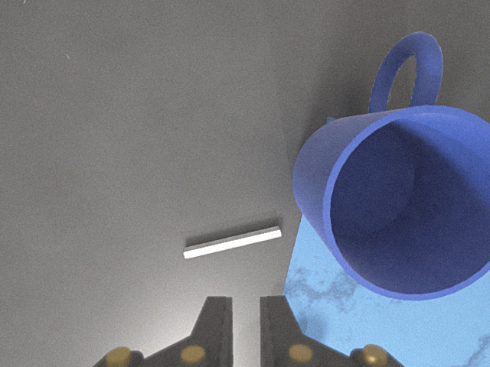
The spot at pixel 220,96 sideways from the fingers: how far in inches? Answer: left 0.6 inches
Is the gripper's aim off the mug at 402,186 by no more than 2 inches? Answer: no
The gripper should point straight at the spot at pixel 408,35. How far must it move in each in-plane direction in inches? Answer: right 3.0 inches and up 4.1 inches
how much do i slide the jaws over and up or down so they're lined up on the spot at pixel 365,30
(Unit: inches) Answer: right 2.9 inches and up 4.8 inches
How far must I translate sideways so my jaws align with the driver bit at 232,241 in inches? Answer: left 0.3 inches
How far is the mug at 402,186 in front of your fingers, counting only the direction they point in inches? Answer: 4.6 inches
